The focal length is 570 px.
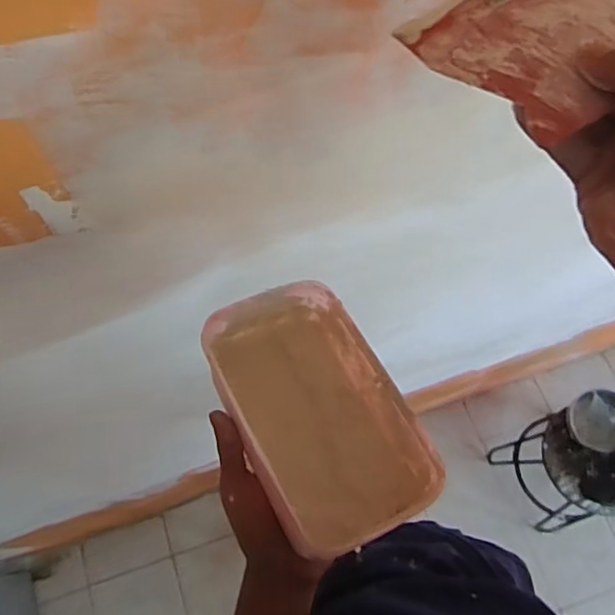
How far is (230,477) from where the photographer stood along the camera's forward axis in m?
0.422

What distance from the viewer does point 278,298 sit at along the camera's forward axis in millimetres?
439

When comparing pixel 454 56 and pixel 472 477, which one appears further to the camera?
pixel 472 477

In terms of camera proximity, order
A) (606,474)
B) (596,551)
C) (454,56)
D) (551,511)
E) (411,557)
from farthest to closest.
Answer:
(596,551)
(551,511)
(606,474)
(411,557)
(454,56)

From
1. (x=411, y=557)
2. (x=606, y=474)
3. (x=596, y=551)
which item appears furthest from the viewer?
(x=596, y=551)

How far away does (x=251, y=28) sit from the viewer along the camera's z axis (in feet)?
1.036

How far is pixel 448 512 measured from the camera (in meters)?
2.210

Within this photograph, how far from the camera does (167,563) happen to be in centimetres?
200.2

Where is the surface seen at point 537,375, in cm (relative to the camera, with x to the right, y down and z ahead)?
(89.0, 26.2, 219.7)

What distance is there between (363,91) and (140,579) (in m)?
2.029

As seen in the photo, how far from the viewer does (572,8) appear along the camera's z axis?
11.50 inches

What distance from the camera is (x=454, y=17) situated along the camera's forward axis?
0.297 metres

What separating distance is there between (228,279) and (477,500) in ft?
6.213

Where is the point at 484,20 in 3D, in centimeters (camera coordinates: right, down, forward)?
(9.1, -14.8, 29.4)

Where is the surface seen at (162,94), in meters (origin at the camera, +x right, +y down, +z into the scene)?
(-0.085, -0.125, 0.333)

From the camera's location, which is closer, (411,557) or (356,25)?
(356,25)

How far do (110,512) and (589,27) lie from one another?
165.7 centimetres

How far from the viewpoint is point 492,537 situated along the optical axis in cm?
213.7

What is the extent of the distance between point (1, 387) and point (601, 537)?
2042 millimetres

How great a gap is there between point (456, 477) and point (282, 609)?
1919 mm

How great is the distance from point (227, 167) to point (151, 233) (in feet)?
0.298

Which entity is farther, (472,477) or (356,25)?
(472,477)

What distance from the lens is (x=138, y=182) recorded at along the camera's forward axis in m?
0.407
